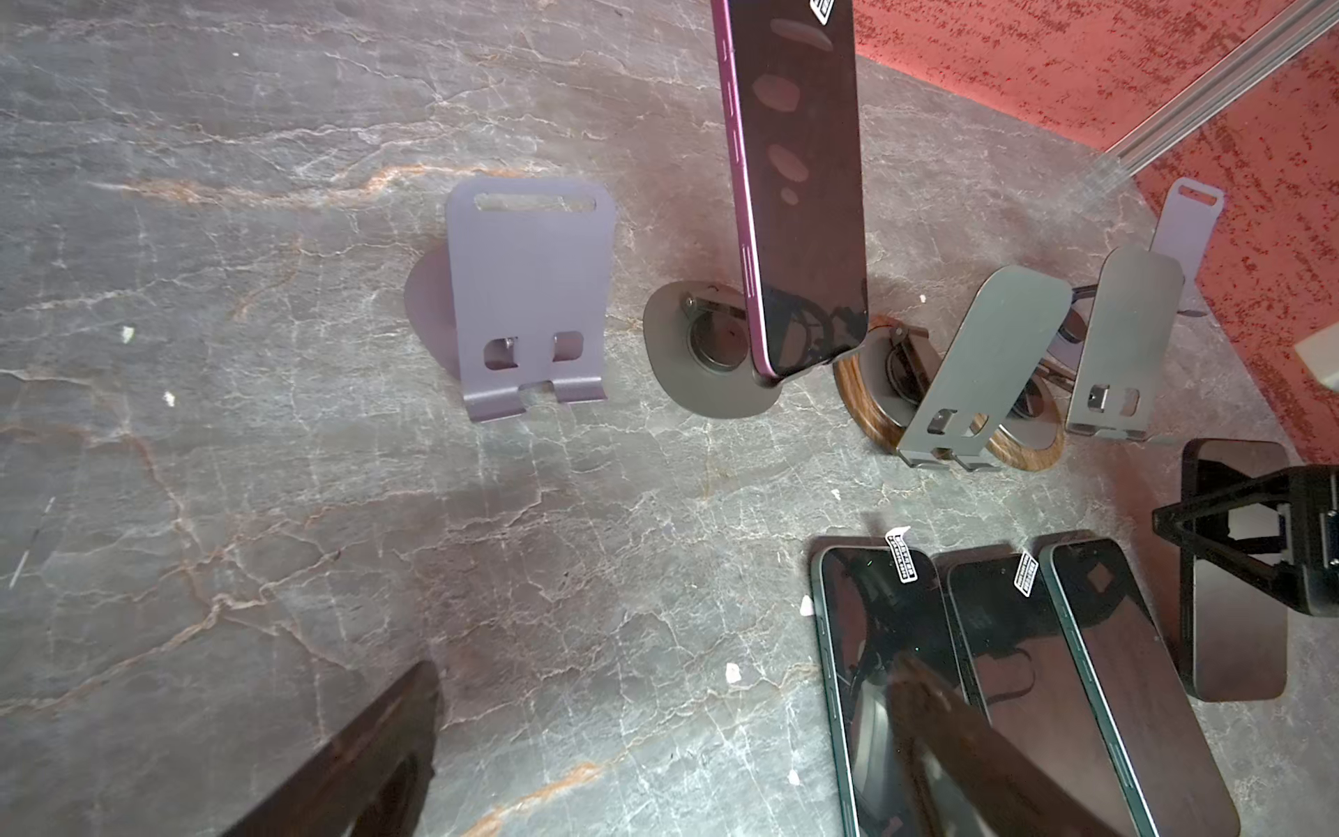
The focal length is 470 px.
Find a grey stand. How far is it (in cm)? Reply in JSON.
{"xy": [694, 321], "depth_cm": 25.8}
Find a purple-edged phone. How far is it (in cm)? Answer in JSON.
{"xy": [783, 42], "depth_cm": 17.3}
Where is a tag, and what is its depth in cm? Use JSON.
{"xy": [904, 565], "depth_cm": 23.6}
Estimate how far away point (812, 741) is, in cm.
19.9
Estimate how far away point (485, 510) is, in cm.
19.0
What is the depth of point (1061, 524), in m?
0.30
